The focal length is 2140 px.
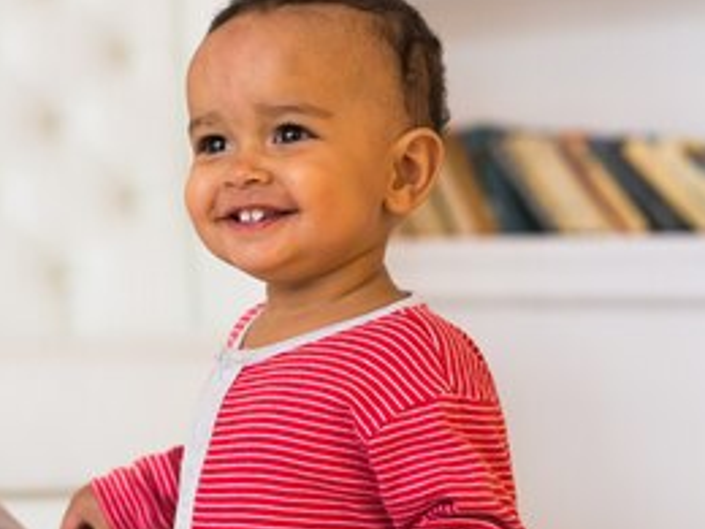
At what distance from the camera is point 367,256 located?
4.00 ft

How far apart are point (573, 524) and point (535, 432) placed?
0.50 feet

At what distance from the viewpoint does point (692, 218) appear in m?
3.22

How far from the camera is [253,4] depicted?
1216mm

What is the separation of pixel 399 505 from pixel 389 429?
40 mm

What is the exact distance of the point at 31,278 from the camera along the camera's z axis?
2.67 meters

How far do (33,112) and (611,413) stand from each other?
3.47ft

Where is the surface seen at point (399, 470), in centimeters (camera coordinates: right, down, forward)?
(2, 11, 112)

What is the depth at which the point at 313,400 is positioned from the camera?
1.17m

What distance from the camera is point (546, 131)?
3.55 metres

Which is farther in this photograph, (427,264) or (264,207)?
(427,264)

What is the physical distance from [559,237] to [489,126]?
283 mm

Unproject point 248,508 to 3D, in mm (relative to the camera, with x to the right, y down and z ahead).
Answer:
(-58, 135, 1182)

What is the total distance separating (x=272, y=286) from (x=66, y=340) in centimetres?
134

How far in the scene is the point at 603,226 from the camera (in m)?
3.30

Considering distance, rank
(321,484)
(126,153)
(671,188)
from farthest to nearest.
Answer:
1. (671,188)
2. (126,153)
3. (321,484)

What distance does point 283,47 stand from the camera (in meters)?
1.18

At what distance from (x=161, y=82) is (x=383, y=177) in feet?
5.20

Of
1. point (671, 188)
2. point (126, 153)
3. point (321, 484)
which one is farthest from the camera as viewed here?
point (671, 188)

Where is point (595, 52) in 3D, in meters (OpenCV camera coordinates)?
(0.39, -0.34, 3.52)

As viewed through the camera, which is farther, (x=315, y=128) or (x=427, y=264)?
(x=427, y=264)

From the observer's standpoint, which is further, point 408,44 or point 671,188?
point 671,188

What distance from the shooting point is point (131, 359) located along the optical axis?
2.16 metres
